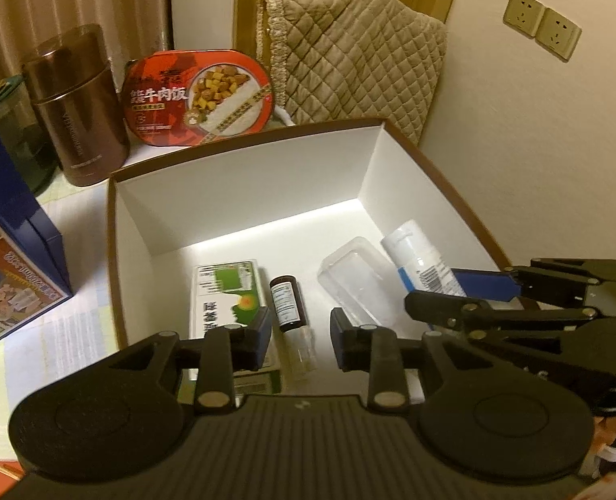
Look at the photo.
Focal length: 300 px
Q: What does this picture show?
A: A black robotic gripper reaches over an open white-lined box holding a few small items, with a food package, a brown canister and a quilted chair cover behind it.
Q: Verify: the quilted cover @ 351,62 has smaller depth from the camera than the white bottle @ 415,255.
A: No.
Q: Please report the distance between the lens and the surface at 428,72. Round it.
A: About 52 centimeters from the camera.
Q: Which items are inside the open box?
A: A small green-and-white carton, a black-capped bottle, a clear plastic container, a white-capped bottle
Q: Need depth of the surface at 75,175 from the camera. Round it.
A: Roughly 29 centimeters.
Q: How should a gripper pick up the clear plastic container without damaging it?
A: Grip its sides gently to avoid crushing
